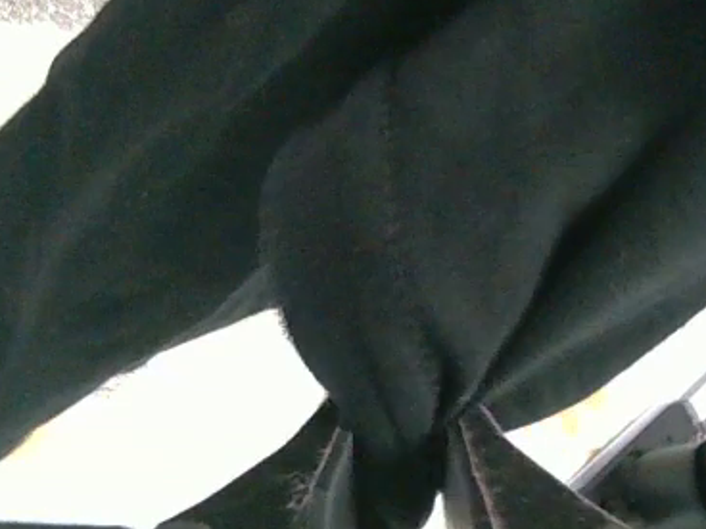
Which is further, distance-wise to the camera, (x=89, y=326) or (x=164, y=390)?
(x=164, y=390)

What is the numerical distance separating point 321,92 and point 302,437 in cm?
5.9

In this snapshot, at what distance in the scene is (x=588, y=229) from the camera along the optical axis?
11.7cm

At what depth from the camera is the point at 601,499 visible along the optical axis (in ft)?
1.638

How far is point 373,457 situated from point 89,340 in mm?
96

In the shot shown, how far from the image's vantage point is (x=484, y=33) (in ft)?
0.375

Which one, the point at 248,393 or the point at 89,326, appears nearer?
the point at 89,326

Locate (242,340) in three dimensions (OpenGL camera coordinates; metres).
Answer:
(-0.059, -0.041, -0.407)

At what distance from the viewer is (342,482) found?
99 mm

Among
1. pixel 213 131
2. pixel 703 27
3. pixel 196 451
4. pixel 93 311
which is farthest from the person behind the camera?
pixel 196 451

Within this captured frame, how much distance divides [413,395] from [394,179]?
0.108ft

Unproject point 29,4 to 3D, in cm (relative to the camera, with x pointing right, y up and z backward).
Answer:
(-16.9, 13.6, -41.2)

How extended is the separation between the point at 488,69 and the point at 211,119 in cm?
5.2

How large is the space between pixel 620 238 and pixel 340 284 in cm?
4.4

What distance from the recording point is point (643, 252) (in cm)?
11.4

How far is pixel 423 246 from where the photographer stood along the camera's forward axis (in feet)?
0.366

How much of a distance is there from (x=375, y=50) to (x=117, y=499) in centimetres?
28.4

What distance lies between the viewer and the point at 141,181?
0.153 m

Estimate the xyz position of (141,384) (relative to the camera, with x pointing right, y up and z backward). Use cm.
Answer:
(-10.3, -5.9, -37.0)

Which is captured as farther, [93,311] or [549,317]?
[93,311]

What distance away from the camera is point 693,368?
0.625m

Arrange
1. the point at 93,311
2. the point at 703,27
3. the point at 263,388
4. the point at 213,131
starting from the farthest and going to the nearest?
the point at 263,388
the point at 93,311
the point at 213,131
the point at 703,27

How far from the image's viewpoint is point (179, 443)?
36.9cm
